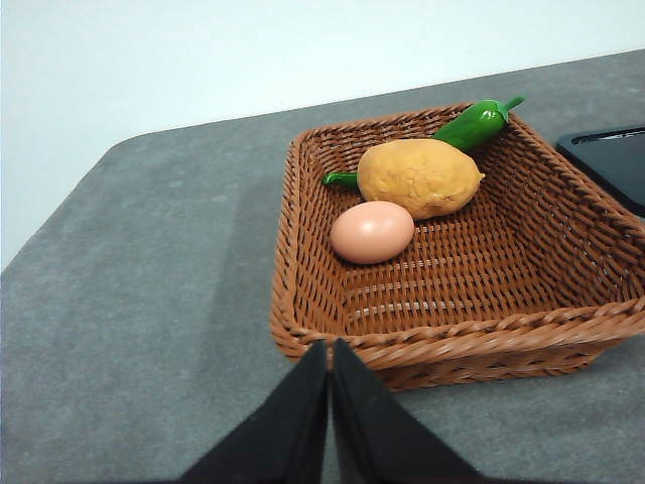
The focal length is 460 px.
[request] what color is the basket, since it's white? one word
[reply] Brown
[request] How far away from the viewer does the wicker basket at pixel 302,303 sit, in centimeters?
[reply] About 24.4 cm
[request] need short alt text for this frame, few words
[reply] Wicker basket with produce on gray table
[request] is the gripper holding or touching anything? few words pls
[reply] No, nothing
